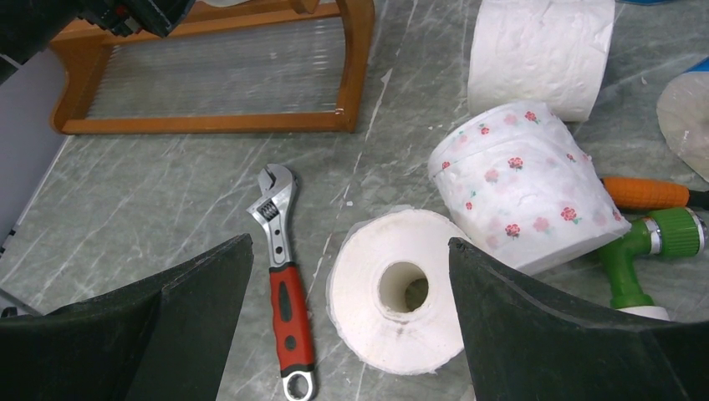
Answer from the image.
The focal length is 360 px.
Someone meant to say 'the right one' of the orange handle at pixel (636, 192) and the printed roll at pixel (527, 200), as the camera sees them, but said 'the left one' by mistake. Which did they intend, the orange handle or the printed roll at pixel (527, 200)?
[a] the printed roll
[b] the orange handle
[b] the orange handle
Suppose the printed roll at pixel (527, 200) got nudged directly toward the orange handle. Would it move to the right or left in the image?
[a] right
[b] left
[a] right
